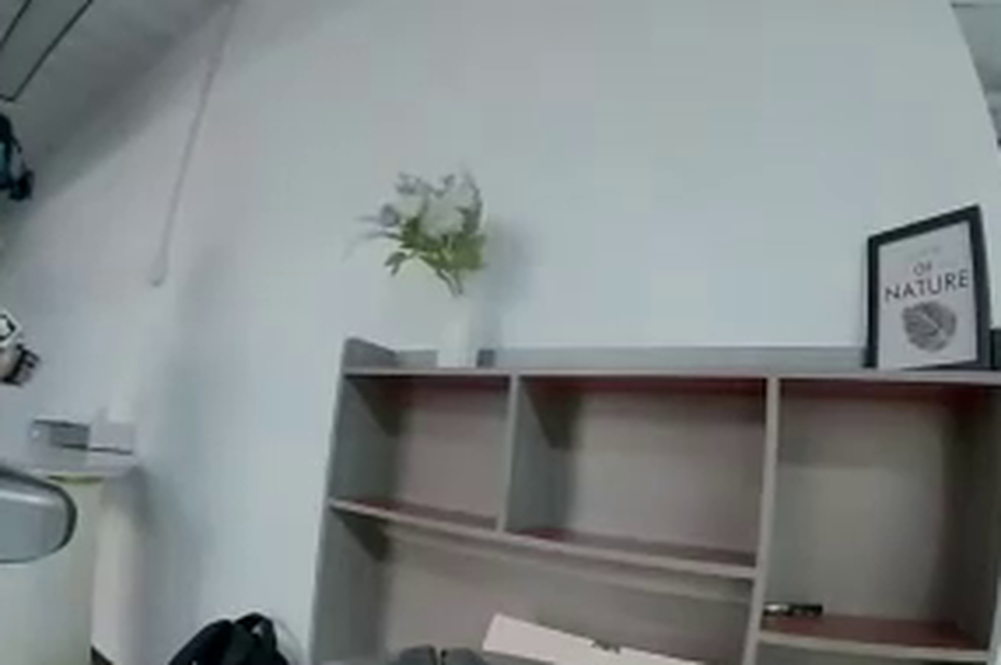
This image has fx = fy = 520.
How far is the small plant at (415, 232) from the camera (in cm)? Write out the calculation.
Actual span ~ 18.8 cm
Edge pixels: (365, 232), (484, 232)
Span in the image = 484 - 365 = 119 px
Distance from the camera = focal length * actual span / span in the image = 520 * 18.8 / 119 = 82.2 cm
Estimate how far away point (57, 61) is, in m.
2.163
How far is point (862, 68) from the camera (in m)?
0.613
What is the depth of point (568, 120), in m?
0.877
